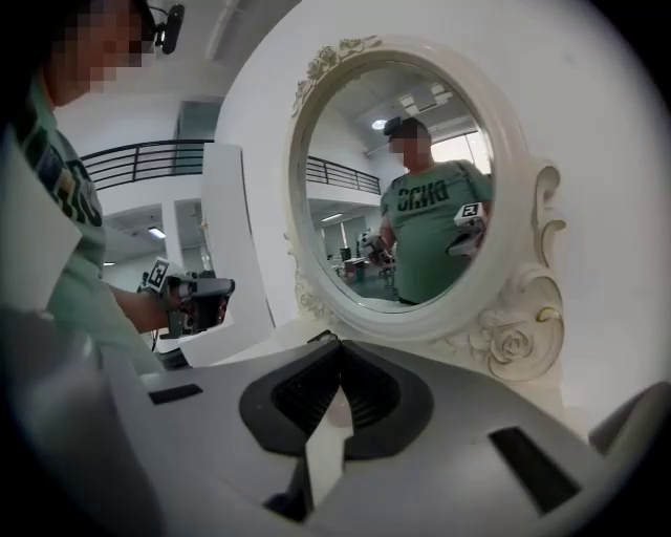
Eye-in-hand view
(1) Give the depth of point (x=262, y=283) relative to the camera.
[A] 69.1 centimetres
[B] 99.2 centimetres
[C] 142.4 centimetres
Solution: B
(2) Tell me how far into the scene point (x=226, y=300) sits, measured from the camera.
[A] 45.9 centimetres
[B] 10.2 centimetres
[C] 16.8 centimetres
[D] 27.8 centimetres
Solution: D
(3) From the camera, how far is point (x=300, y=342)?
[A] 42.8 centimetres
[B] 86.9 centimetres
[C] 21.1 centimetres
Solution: A
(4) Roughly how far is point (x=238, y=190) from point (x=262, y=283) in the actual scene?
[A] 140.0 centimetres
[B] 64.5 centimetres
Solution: B
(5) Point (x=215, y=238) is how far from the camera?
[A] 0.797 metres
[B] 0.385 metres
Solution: A
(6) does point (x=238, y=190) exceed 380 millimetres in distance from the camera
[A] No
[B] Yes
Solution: B
